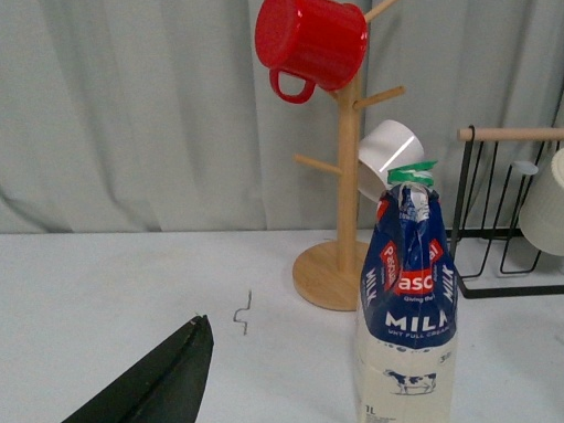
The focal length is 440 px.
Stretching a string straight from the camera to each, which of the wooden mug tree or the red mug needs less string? the red mug
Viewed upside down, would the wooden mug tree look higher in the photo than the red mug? yes
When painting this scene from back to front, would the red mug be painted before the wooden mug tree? no
